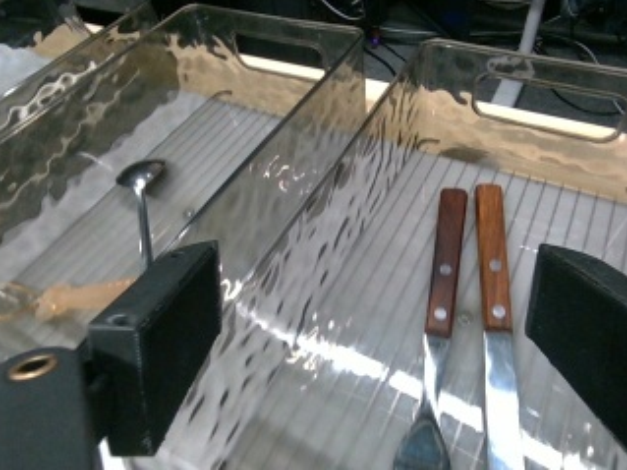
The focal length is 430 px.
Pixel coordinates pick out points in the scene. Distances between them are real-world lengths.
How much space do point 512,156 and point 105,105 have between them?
277 millimetres

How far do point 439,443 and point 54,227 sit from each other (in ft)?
0.898

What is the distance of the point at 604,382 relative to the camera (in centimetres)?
7.5

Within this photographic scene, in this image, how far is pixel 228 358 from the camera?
17.4cm

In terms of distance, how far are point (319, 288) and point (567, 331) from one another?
0.511ft

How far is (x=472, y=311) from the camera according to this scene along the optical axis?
0.729ft

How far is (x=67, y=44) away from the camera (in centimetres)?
44.5

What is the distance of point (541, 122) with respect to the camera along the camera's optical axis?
260mm

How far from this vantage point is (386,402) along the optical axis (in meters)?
0.202

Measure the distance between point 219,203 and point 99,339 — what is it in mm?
135

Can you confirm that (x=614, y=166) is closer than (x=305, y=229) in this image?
No

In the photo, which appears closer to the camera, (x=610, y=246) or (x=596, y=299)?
(x=596, y=299)

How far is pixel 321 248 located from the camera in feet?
0.719

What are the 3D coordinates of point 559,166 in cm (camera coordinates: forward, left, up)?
(26.2, -15.5, 4.3)

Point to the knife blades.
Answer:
(504, 402)

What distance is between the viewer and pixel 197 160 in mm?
329

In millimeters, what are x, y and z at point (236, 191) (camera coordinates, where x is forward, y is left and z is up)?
(204, 36, 20)

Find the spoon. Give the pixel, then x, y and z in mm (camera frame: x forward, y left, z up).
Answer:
[140, 179], at (301, 120, 38)
